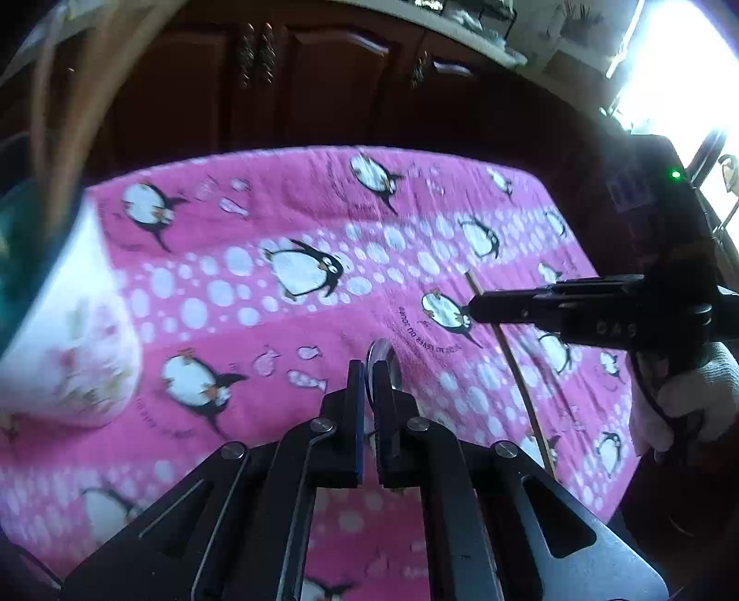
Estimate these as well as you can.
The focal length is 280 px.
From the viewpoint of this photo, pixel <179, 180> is 167mm away.
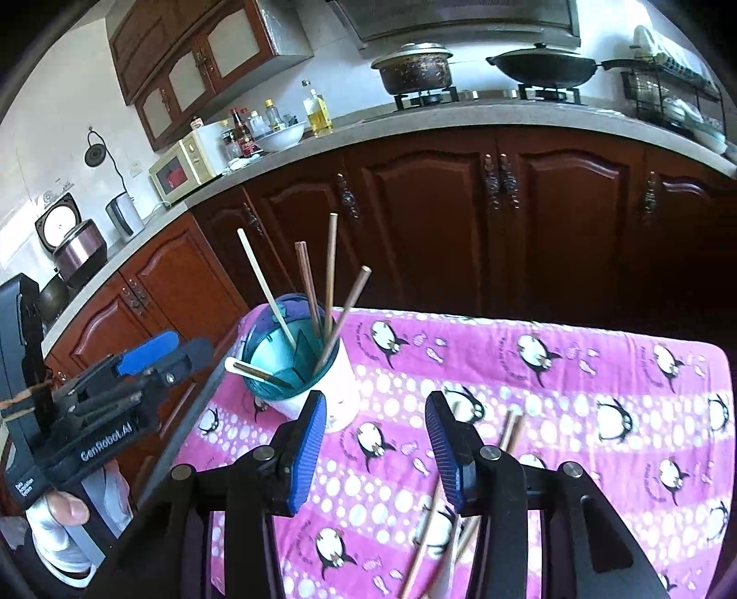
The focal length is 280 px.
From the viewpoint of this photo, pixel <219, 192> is 860mm away.
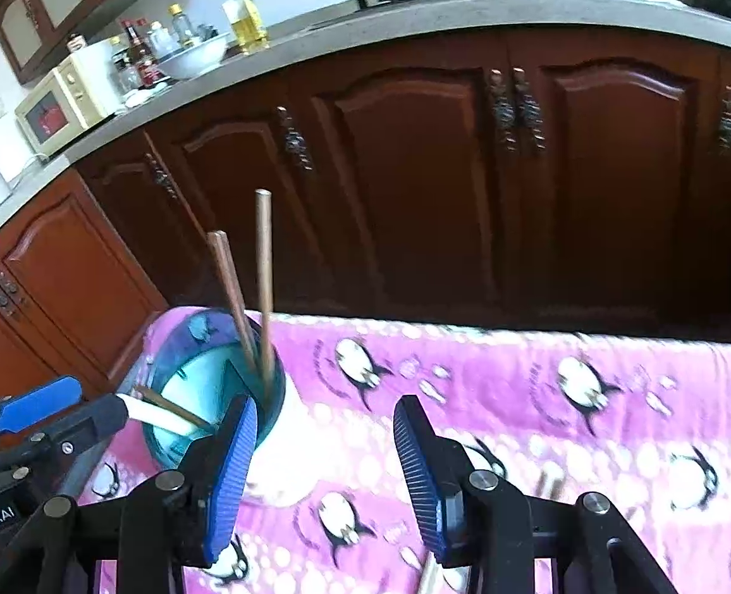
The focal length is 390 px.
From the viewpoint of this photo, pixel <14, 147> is 1024mm away.
